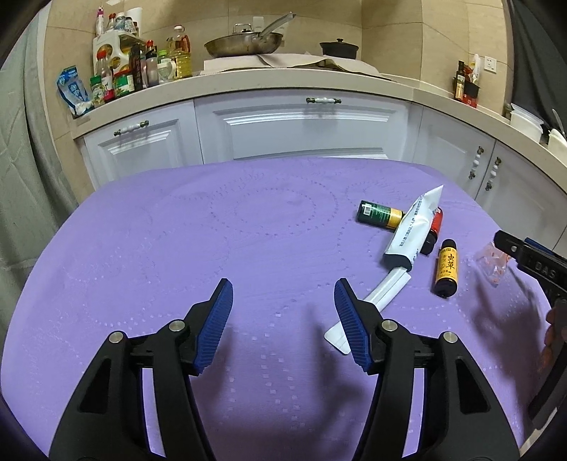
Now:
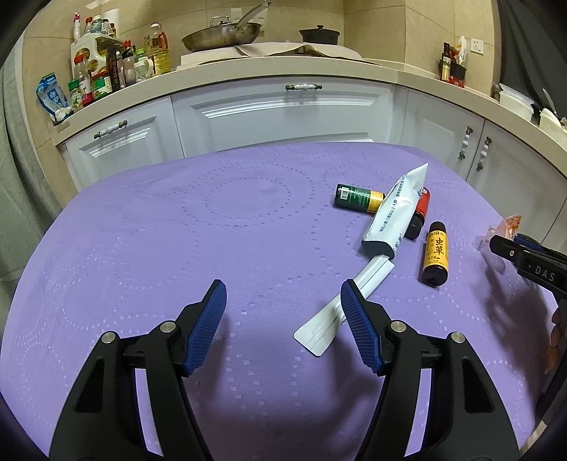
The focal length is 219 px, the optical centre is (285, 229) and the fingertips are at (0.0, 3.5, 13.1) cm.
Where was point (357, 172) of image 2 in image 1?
[377, 190]
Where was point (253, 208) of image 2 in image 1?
[281, 218]
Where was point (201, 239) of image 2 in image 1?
[232, 245]
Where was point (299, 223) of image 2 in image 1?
[325, 235]
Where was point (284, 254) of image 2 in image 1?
[312, 263]
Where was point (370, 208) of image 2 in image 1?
[390, 224]
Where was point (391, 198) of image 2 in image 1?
[410, 216]
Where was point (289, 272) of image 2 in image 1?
[317, 279]
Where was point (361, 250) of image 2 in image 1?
[382, 263]
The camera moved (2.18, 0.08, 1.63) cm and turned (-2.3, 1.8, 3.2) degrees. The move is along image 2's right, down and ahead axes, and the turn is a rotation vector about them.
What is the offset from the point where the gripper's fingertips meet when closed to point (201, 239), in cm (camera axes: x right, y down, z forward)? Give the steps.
In image 1: (232, 245)
Lens distortion: too large to triangulate
Depth by eye ≈ 20.3 cm
Right of the camera ≈ -8.1 cm
Down from the camera ≈ 1.0 cm
From the fingertips = (right, down, depth) - fingertips = (-8.1, 1.0, 20.3) - (0.0, 3.5, 13.1) = (-8.1, -2.5, 7.2) cm
Between the fingers? no
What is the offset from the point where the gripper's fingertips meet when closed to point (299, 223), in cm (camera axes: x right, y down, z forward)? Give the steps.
In image 1: (325, 235)
Lens distortion: small
Corrected for the turn = (325, 235) rotated by (2.3, -1.8, -3.2) degrees = (318, 224)
Parallax in x = 318 - 299 = 19 px
Pixels from centre = 318 - 285 = 33 px
Depth = (focal length × move right - pixels from centre × move ahead) / parallax = (219 × 2.18 - 33 × 1.63) / 19 = (477.42 - 53.79) / 19 = 423.63 / 19 = 22.3 cm
Right of the camera = (x - centre x) × depth / focal length = (299 - 285) × 22.3 / 219 = 1.4 cm
Down from the camera = (y - centre y) × depth / focal length = (223 - 229) × 22.3 / 219 = -0.6 cm
From the fingertips = (right, down, depth) - fingertips = (1.4, -0.6, 22.3) - (0.0, 3.5, 13.1) = (1.4, -4.1, 9.2) cm
Between the fingers? no
